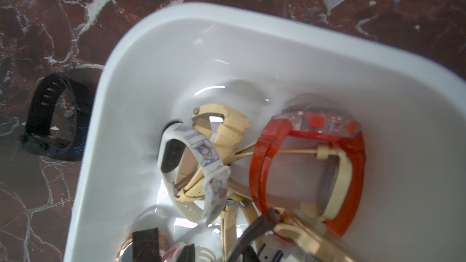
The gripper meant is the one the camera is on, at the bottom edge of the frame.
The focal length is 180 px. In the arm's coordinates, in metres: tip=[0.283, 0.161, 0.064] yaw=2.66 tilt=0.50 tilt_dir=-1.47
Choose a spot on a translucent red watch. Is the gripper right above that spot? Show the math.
Translucent red watch: pixel (326, 125)
Where the gripper would land: (230, 226)
Gap right in the image: about 0.052 m
Gap up in the image: about 0.064 m
Image right, in the arm's axes = (cos(yaw), sin(yaw)) = (cos(2.66), sin(2.66)) = (-0.886, 0.463)
Image up, in the arm's axes = (-sin(yaw), cos(yaw)) = (-0.463, -0.886)
Move = gap right * image right + gap up * image up = 0.052 * (-0.886, 0.463) + 0.064 * (-0.463, -0.886) = (-0.076, -0.033) m
New position = tip + move = (0.283, 0.161) + (-0.076, -0.033) = (0.207, 0.128) m
Distance to move = sqrt((-0.076)^2 + (-0.033)^2) = 0.083 m
Lined up (within 0.02 m)? 0.083 >= 0.02, so no
